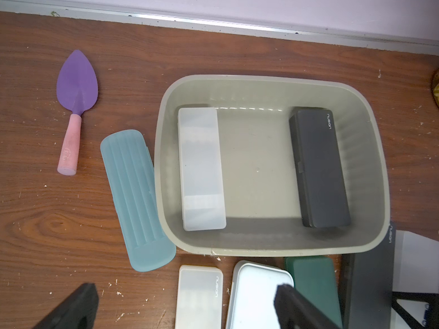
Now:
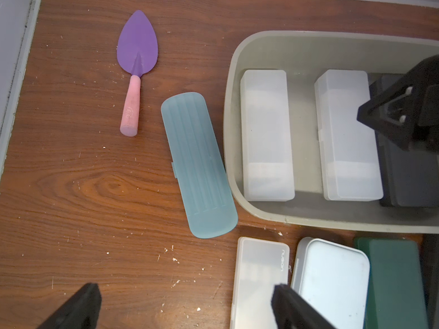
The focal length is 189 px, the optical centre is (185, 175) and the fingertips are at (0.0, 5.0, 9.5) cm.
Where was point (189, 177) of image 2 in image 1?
[129, 212]
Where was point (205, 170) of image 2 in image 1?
[144, 204]
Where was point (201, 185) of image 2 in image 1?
[140, 218]
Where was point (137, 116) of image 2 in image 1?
[76, 155]
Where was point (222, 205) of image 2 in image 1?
[161, 237]
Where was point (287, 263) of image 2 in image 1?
[221, 288]
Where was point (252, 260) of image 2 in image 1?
[191, 288]
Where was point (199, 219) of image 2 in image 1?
[139, 253]
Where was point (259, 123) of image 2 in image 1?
[193, 158]
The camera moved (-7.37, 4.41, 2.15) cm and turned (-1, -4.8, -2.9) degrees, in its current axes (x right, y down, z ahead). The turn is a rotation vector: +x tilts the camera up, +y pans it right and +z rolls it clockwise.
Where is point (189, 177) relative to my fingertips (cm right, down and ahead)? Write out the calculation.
Match in image 1: (129, 212)
Lens distortion: small
Without the rotation = (129, 212) rotated by (1, 4.8, 2.9) degrees = (144, 205)
Disparity in x = 144 − 189 = -45 px
Pixels from centre = 144 − 185 = -41 px
Depth = (focal length × move right − pixels from centre × move ahead) ÷ disparity = (189 × (-7.37) − (-41) × 2.15) ÷ (-45) = (-1392.93 − (-88.15)) ÷ (-45) = -1304.78 ÷ (-45) = 29.0 cm
Right of the camera = (x − centre x) × depth ÷ focal length = (189 − 185) × 29.0 ÷ 189 = 0.6 cm
Down from the camera = (y − centre y) × depth ÷ focal length = (177 − 175) × 29.0 ÷ 189 = 0.3 cm
Offset = (right, down, depth) − fingertips = (0.6, 0.3, 29.0) − (0.0, 5.0, 9.5) = (0.6, -4.7, 19.5) cm
If I closed now, would that point be between the fingertips? no
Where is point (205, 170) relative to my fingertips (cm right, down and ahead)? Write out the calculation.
Match in image 1: (144, 204)
Lens distortion: small
Without the rotation = (144, 204) rotated by (1, 4.8, 2.9) degrees = (159, 199)
Disparity in x = 159 − 205 = -46 px
Pixels from centre = 159 − 185 = -26 px
Depth = (focal length × move right − pixels from centre × move ahead) ÷ disparity = (189 × (-7.37) − (-26) × 2.15) ÷ (-46) = (-1392.93 − (-55.9)) ÷ (-46) = -1337.03 ÷ (-46) = 29.1 cm
Right of the camera = (x − centre x) × depth ÷ focal length = (205 − 185) × 29.1 ÷ 189 = 3.1 cm
Down from the camera = (y − centre y) × depth ÷ focal length = (170 − 175) × 29.1 ÷ 189 = -0.8 cm
Offset = (right, down, depth) − fingertips = (3.1, -0.8, 29.1) − (0.0, 5.0, 9.5) = (3.1, -5.8, 19.6) cm
If I closed now, would that point be between the fingertips? no
